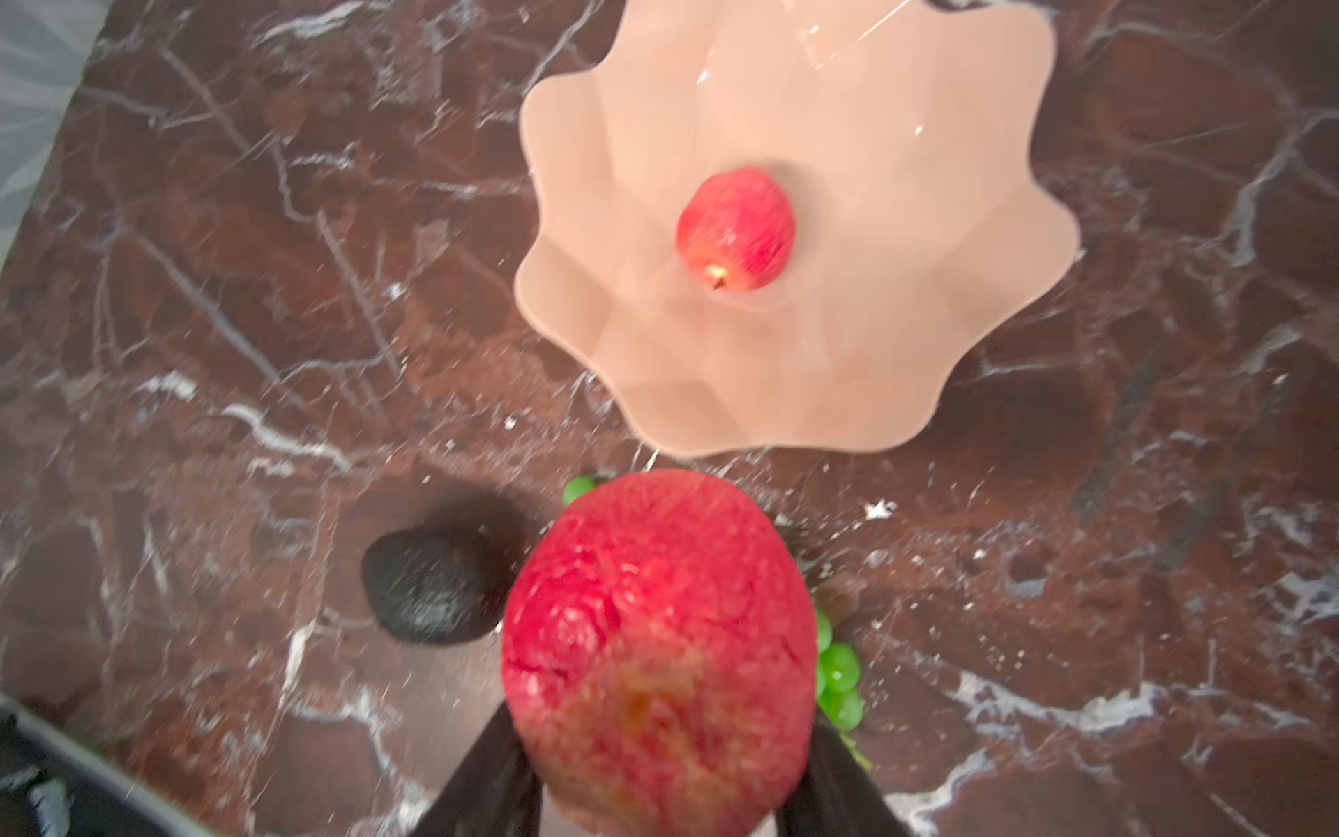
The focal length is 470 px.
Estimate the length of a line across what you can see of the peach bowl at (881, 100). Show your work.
Actual size ~ 24.2 cm
Opposite edges: (540, 228), (1077, 228)
Size in the image = 1077 - 540 = 537 px
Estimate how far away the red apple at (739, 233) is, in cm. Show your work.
Actual size ~ 5.7 cm
Opposite edges: (697, 191), (780, 274)
Size in the image = sqrt((780 - 697)**2 + (274 - 191)**2) = 117 px
Depth = focal length * actual size / size in the image = 470 * 5.7 / 117 = 22.9 cm
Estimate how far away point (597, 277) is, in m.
0.264
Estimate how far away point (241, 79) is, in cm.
37.1
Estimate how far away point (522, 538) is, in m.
0.286
